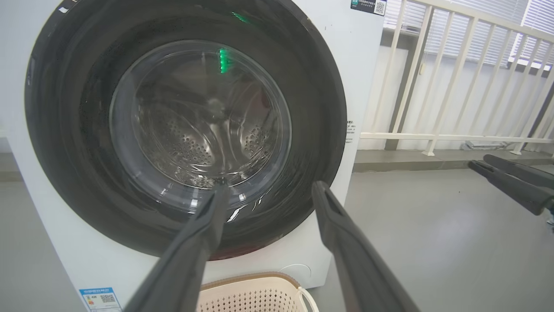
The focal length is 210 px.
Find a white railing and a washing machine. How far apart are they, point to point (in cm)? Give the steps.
White railing: at (510, 98), depth ≈ 177.9 cm
Washing machine: at (172, 95), depth ≈ 36.2 cm
Gap across the image ≈ 232.2 cm
Depth gap = 177.9 - 36.2 = 141.7 cm
Total distance = √(gap across the image² + depth gap²) = √(232.2² + 141.7²) = 272.0 cm
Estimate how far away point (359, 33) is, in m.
0.36
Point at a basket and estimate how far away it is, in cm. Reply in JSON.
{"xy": [268, 291], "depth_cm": 52.5}
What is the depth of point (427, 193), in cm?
127.5
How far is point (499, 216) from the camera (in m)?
1.09
